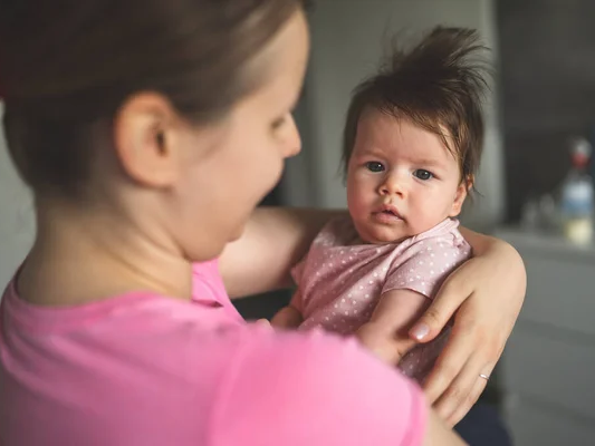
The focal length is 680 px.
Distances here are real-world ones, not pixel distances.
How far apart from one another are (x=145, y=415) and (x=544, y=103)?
7.72 feet

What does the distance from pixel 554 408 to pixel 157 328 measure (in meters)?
2.07

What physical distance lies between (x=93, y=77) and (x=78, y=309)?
0.18 m

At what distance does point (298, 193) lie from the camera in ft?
9.38

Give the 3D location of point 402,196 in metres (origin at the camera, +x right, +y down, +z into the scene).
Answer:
(0.13, -0.03, 0.86)

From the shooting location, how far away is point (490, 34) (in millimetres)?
2561

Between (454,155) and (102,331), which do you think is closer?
(102,331)

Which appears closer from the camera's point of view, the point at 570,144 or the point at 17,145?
the point at 17,145

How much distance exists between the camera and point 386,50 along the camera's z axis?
100 cm

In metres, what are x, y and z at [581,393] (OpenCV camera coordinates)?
(0.91, 0.54, 2.17)

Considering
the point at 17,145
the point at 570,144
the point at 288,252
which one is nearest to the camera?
the point at 17,145

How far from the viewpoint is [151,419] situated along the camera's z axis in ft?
1.67

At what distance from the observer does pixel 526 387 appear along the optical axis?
92.1 inches

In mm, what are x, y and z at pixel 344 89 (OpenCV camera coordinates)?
(190, -540, 2766)

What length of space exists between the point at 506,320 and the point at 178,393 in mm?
430

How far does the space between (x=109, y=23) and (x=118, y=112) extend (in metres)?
0.06

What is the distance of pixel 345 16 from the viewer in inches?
111

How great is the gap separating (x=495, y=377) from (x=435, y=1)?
1388mm

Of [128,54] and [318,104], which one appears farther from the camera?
[318,104]

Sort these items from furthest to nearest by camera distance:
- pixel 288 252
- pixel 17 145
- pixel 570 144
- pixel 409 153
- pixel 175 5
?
pixel 570 144, pixel 288 252, pixel 409 153, pixel 17 145, pixel 175 5

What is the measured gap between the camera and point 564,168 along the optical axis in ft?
8.36

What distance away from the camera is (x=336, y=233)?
3.22ft

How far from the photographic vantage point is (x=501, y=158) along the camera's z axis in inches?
105
